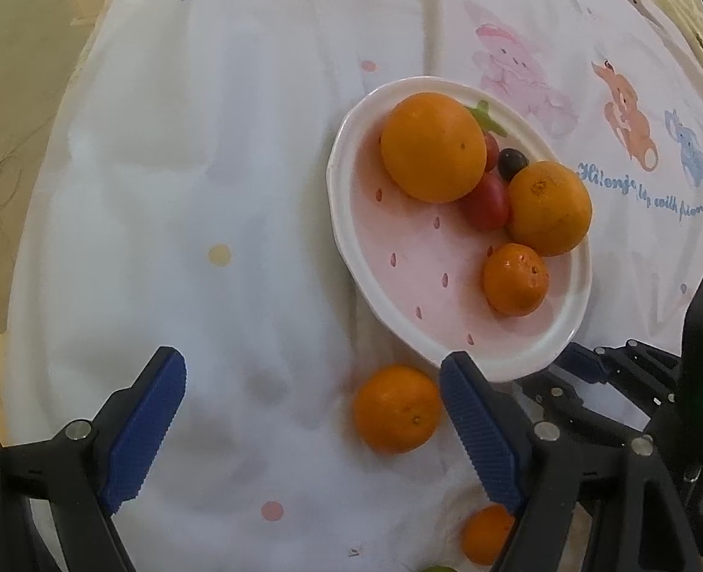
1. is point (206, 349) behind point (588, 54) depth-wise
no
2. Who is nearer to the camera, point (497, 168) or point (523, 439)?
point (523, 439)
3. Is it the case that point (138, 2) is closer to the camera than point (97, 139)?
no
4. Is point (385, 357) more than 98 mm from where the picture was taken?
yes
